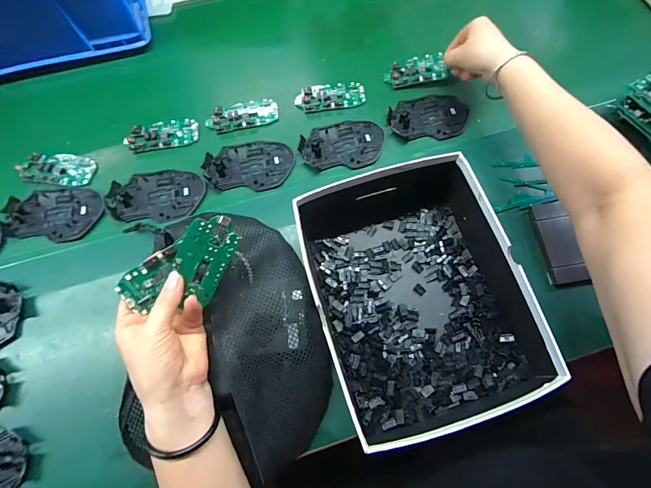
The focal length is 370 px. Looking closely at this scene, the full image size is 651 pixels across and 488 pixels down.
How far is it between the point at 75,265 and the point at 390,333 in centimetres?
37.8

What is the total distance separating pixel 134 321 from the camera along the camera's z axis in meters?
0.35

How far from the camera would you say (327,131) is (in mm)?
512

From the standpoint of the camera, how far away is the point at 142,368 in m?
0.33

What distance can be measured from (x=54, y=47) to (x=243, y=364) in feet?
1.77

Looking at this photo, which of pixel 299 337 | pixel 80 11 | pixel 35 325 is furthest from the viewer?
pixel 80 11

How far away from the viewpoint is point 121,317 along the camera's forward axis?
35.6 centimetres

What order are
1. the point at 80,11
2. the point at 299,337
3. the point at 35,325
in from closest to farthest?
the point at 299,337 < the point at 35,325 < the point at 80,11

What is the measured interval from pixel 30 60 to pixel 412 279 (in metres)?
0.63

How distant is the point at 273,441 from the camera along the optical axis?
362 mm

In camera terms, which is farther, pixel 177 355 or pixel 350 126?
pixel 350 126

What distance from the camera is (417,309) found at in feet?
1.35

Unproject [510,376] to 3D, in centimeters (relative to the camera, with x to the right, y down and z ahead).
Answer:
(18.8, 13.3, 35.5)

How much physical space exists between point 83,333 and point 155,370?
174mm

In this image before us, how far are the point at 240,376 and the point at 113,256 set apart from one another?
235mm

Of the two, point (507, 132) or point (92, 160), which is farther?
point (92, 160)

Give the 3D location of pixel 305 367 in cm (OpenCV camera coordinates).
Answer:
(-1.9, 12.6, 37.9)

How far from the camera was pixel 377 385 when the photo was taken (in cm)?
36.8

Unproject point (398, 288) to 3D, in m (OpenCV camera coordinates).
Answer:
(0.086, 0.051, 0.422)

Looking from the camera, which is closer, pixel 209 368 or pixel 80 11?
pixel 209 368

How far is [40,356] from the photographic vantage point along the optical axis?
43.0 cm

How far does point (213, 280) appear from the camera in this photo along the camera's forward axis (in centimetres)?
37.3

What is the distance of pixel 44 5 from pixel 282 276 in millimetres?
475
